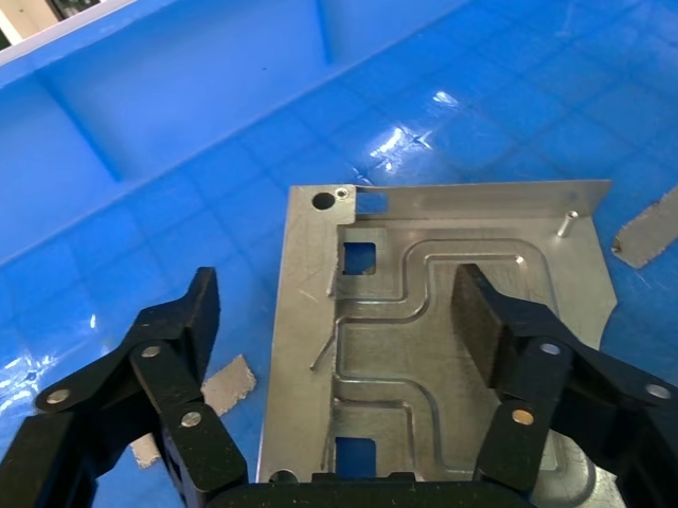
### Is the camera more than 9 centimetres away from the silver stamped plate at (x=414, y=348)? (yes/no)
yes

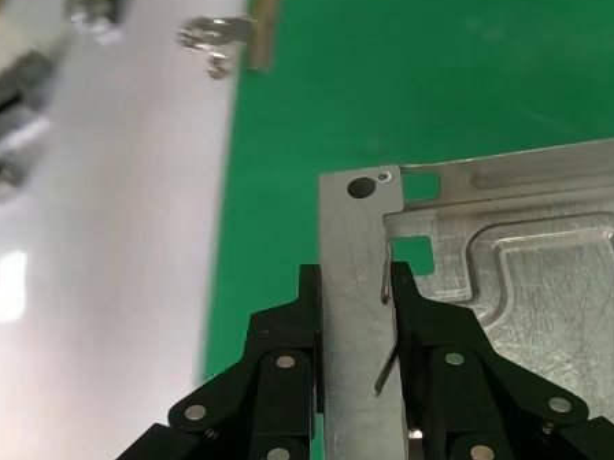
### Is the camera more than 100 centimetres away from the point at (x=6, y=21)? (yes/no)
no

